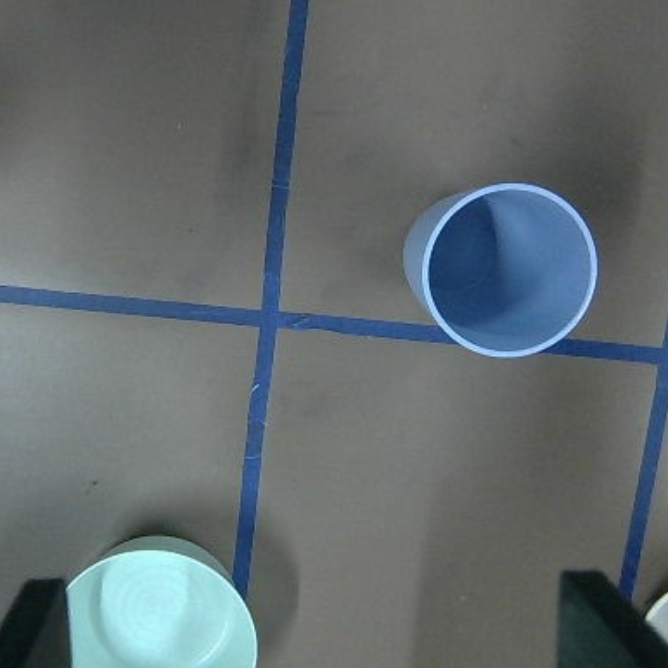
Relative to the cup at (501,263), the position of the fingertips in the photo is lower.
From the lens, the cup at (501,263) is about 45.2 centimeters away.
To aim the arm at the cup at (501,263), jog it 12.7 centimeters right and 5.0 centimeters up.
